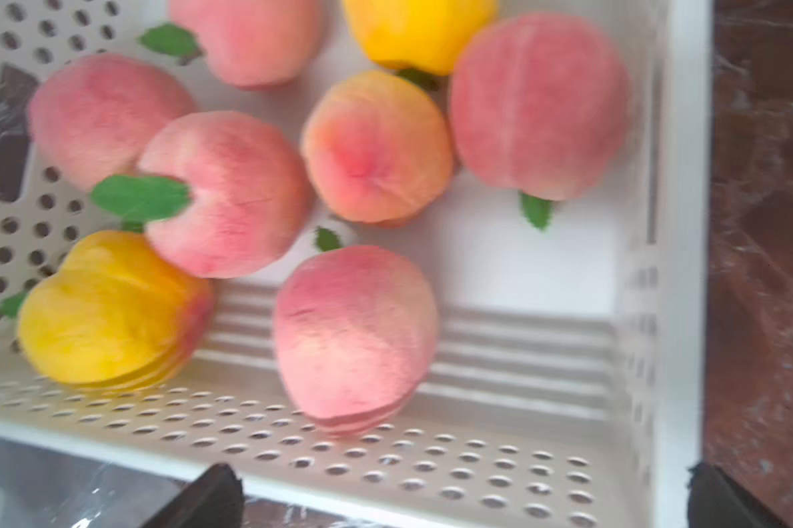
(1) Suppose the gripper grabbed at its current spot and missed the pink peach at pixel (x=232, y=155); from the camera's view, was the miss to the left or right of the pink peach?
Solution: right
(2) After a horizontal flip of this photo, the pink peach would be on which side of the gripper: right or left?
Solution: right
